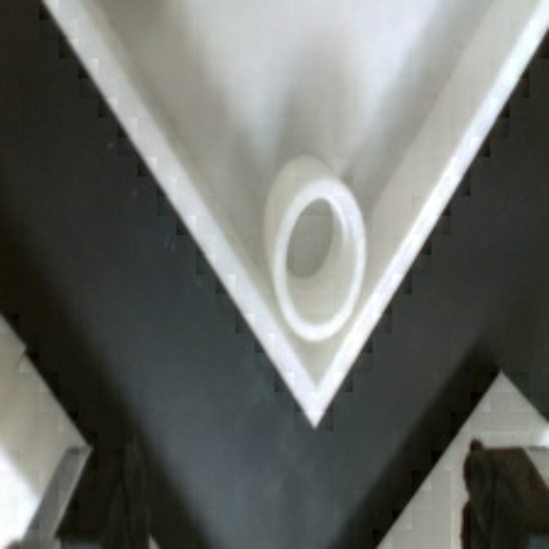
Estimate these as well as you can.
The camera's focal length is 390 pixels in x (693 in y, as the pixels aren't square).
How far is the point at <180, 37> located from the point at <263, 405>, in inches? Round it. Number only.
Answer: 4
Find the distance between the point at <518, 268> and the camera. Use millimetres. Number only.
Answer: 182
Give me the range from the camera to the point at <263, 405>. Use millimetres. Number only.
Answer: 167
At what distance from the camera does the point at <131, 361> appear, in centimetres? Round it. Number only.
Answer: 15
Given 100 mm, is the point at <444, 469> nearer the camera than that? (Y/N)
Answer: N
